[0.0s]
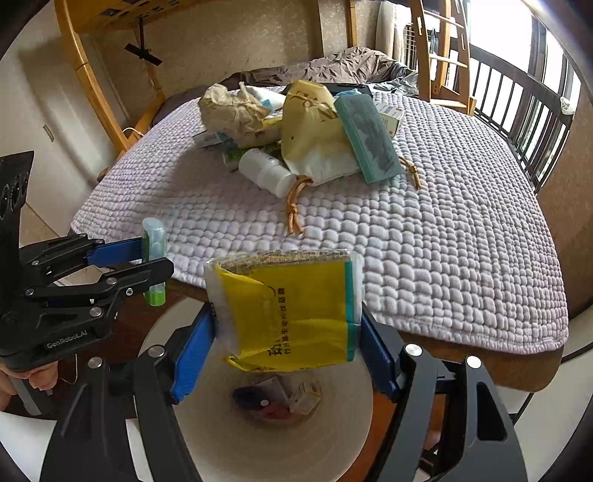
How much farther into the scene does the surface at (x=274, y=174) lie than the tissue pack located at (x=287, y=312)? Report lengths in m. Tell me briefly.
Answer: Roughly 0.094 metres farther from the camera.
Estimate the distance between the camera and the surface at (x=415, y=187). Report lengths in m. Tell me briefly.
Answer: The surface at (x=415, y=187) sits about 0.197 metres away.
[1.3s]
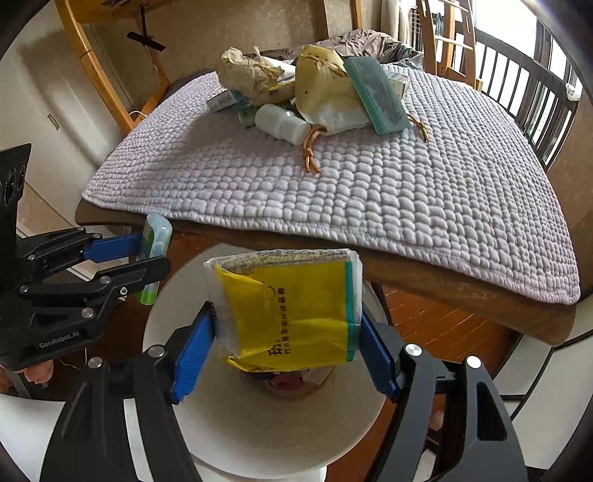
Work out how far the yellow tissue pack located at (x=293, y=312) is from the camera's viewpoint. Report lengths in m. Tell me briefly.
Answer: About 0.099 metres.
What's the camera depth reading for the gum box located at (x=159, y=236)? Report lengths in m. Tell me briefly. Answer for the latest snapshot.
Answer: 0.137 metres from the camera.
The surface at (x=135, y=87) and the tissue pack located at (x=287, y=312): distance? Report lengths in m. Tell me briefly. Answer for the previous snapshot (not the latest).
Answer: 2.582 metres or so.
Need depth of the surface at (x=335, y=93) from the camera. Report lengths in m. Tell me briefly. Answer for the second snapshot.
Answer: Looks like 0.184 metres.
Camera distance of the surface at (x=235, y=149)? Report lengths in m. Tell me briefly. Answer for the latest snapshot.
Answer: It's 0.219 metres away.
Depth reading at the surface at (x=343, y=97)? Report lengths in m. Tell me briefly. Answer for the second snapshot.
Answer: Close to 0.187 metres.
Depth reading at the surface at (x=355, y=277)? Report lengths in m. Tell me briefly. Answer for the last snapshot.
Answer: About 0.097 metres from the camera.
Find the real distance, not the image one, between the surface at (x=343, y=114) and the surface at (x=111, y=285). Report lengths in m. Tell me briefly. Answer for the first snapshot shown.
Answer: roughly 0.230 metres
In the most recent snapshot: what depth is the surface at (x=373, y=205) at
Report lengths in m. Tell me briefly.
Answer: The surface at (x=373, y=205) sits about 0.158 metres away.
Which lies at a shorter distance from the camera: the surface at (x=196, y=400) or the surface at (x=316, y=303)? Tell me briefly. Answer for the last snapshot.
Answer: It looks like the surface at (x=316, y=303) is nearer.
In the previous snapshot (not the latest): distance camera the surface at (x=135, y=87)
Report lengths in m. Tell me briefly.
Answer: Estimated at 1.446 metres.
